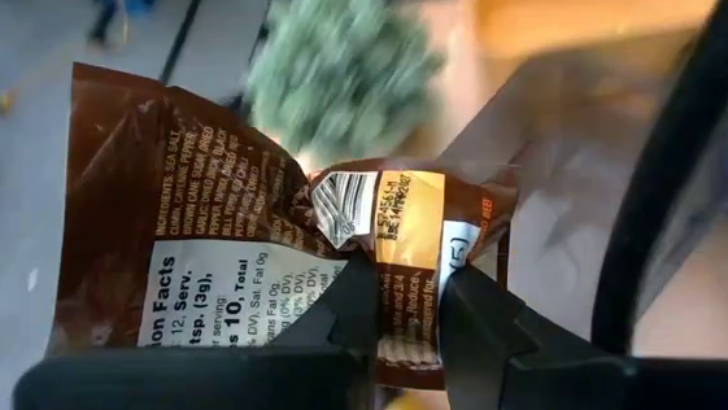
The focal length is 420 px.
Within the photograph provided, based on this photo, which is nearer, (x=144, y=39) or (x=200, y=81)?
(x=200, y=81)

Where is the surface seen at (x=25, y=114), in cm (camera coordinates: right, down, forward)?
(-195.1, -52.0, 234.7)

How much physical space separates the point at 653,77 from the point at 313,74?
0.21 m

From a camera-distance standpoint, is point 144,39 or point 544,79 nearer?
point 544,79

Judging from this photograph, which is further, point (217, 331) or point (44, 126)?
point (44, 126)

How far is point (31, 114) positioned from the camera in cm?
232.7

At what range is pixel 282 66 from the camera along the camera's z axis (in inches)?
11.20

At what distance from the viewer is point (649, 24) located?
26.6 centimetres

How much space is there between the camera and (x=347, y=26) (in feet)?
0.88

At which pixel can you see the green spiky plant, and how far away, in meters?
[340, 65], 0.271 meters

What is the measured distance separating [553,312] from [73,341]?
275mm

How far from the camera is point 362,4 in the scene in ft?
0.89

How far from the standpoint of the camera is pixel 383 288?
8.9cm

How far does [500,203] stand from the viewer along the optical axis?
0.09 m

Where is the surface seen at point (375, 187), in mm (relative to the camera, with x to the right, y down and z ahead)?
(3, -4, 94)

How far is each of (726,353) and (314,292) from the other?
0.895ft

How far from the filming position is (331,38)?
0.27 metres

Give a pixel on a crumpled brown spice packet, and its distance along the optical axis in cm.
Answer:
(262, 253), 10.6 cm

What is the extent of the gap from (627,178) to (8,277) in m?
2.30
